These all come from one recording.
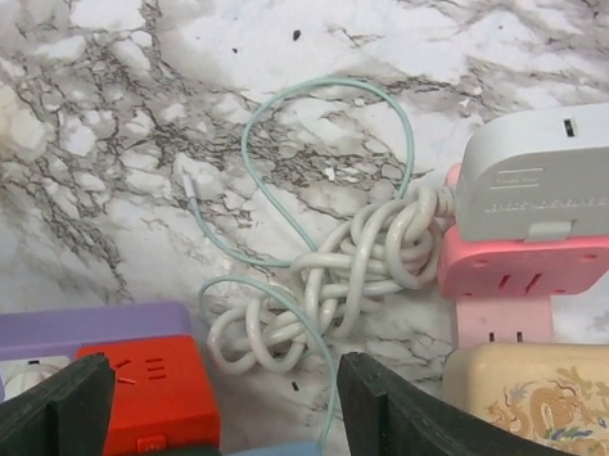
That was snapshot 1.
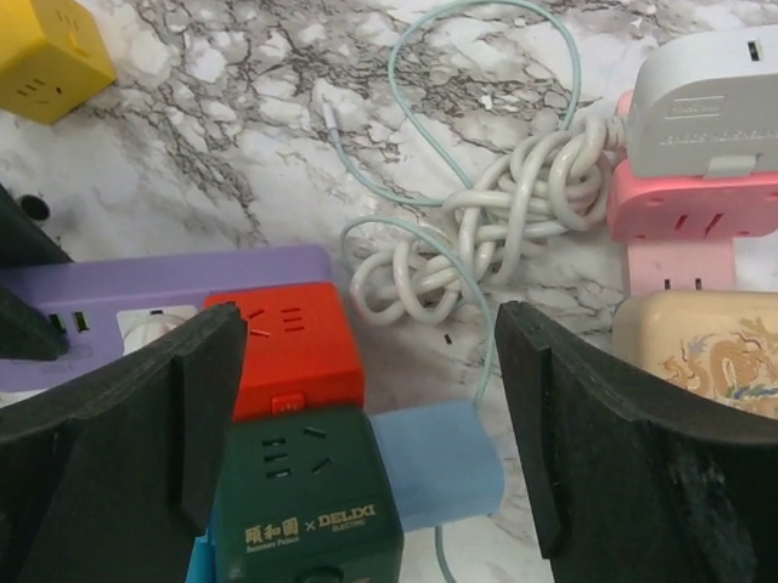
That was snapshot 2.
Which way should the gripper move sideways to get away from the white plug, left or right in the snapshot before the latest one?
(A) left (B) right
(A)

